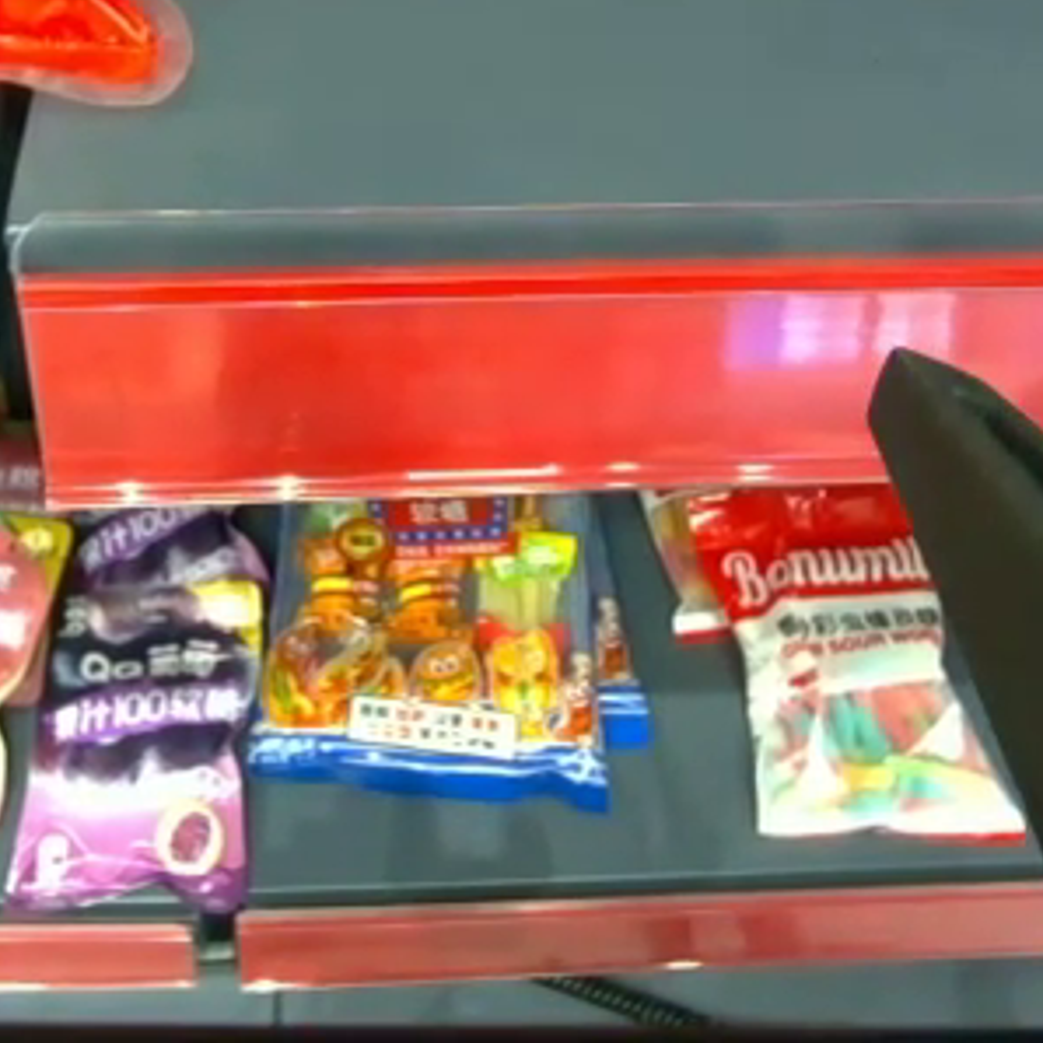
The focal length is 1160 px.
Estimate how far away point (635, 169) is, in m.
0.180
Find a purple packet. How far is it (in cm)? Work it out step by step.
Position in the image: (131, 813)
Edge pixels: (127, 889), (142, 588)
Size in pixels = √((142 - 127)² + (889 - 588)²) = 301 px
Actual size ≈ 13.2 cm
Distance from the camera = focal length · actual size / size in pixels = 1160 · 13.2 / 301 = 50.9 cm
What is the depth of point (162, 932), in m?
0.468
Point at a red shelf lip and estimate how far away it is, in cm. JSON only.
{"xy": [894, 922], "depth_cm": 47.8}
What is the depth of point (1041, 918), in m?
0.483
